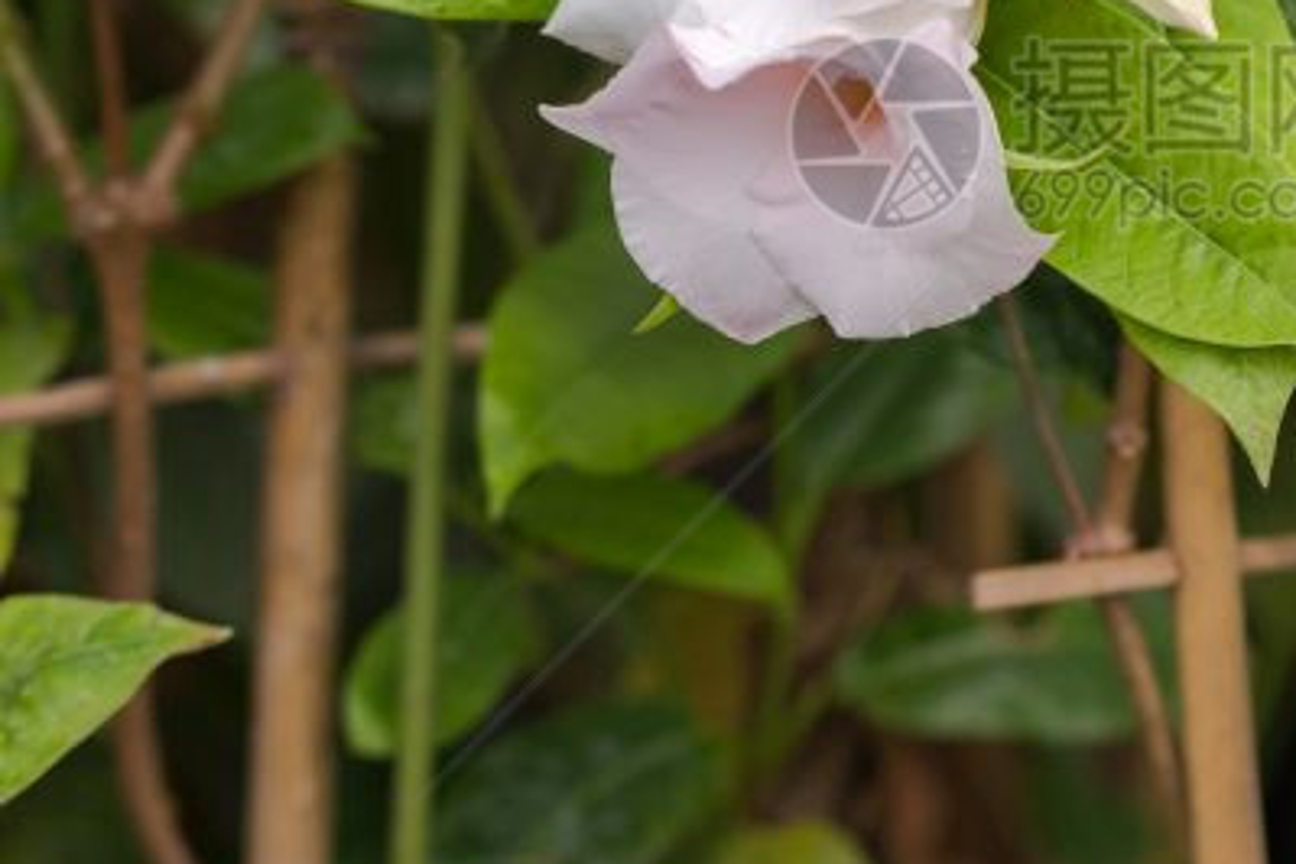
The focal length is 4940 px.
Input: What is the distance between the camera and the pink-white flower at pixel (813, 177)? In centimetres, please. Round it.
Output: 56 centimeters, roughly.
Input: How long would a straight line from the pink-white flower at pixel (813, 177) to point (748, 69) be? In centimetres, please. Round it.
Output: Somewhere around 2 centimeters.
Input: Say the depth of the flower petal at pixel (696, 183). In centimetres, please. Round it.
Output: I'd estimate 56 centimeters.
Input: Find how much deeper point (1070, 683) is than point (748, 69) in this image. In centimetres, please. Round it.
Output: Estimated 21 centimeters.
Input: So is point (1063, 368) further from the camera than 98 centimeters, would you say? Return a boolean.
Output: false
